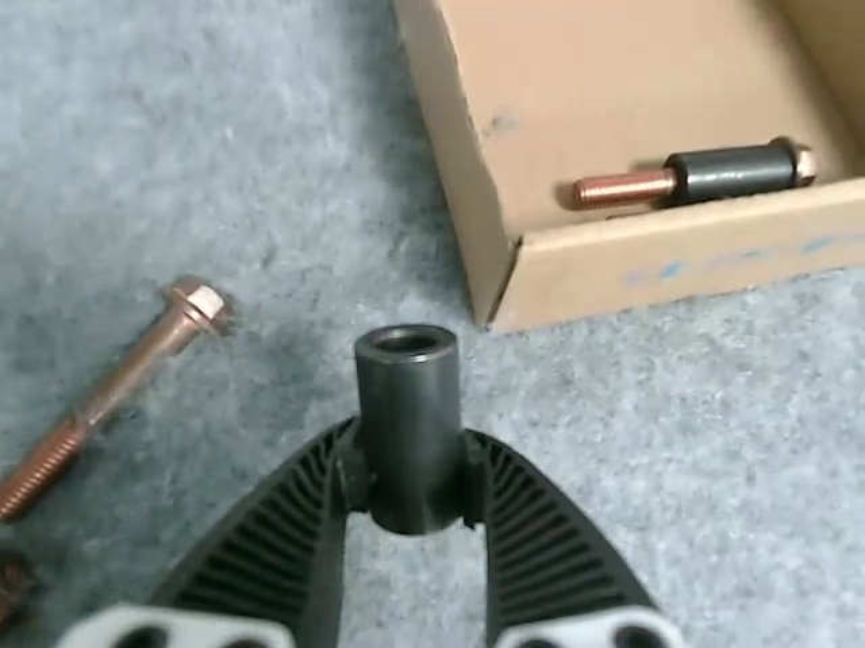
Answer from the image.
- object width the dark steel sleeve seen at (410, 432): 1.9 cm
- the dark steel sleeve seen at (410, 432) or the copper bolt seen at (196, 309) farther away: the copper bolt
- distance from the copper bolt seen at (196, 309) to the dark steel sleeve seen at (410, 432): 8.3 cm
